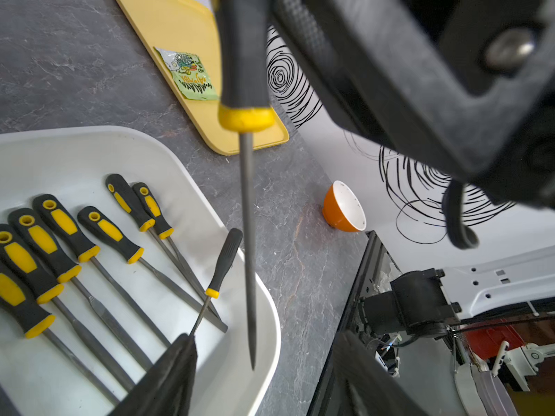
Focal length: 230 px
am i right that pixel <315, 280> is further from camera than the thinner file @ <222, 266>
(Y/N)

Y.

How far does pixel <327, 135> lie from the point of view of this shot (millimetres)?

700

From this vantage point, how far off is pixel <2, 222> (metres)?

0.164

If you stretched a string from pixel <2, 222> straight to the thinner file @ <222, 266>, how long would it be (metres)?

0.170

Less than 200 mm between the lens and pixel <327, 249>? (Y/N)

N.

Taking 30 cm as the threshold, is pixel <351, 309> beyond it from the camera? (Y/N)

Y.

